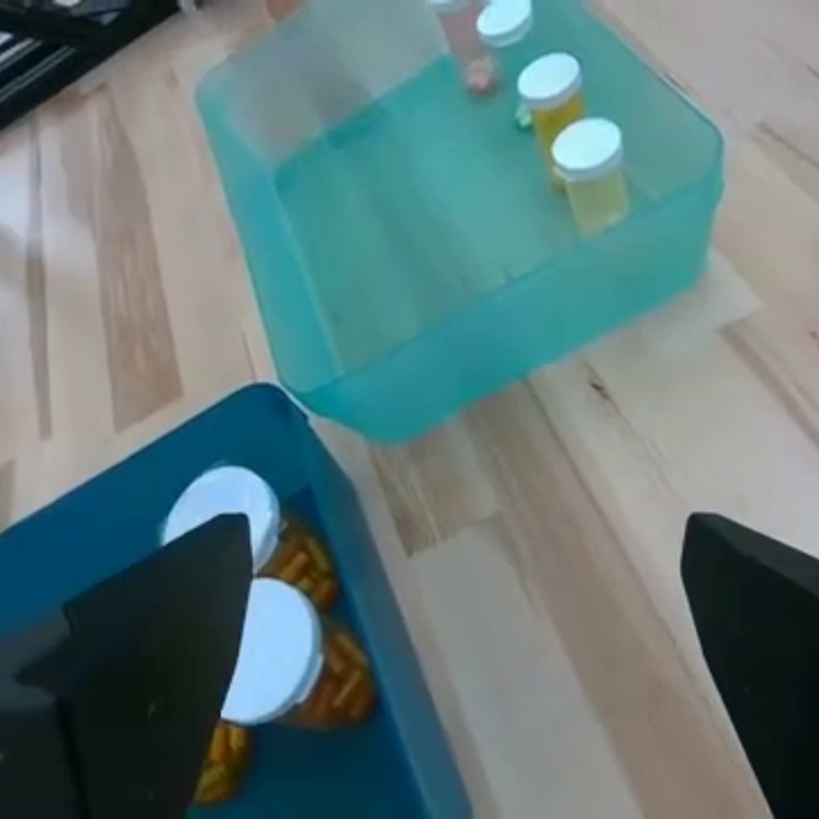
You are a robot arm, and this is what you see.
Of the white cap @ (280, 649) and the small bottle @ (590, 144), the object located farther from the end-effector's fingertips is the small bottle.
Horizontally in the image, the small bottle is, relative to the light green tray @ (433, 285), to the right.
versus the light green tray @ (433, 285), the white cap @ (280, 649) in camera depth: closer
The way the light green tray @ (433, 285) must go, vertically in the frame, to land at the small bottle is up.
